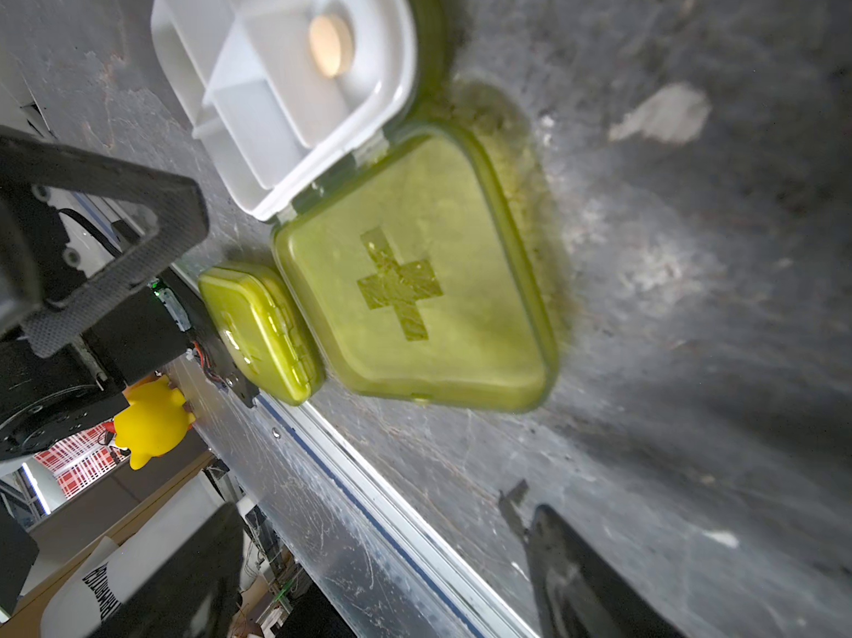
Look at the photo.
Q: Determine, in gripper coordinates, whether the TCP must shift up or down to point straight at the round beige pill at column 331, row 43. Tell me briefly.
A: Go up.
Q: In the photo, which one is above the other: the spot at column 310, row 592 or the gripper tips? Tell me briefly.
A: In the photo, the gripper tips are above the spot at column 310, row 592.
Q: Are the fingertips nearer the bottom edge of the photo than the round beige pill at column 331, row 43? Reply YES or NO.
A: YES.
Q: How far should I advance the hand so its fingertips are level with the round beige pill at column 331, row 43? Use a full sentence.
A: Depth-wise, along the approach, the round beige pill at column 331, row 43 lies in front of the fingers by 35 mm.
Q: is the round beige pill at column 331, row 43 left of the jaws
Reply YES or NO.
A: YES
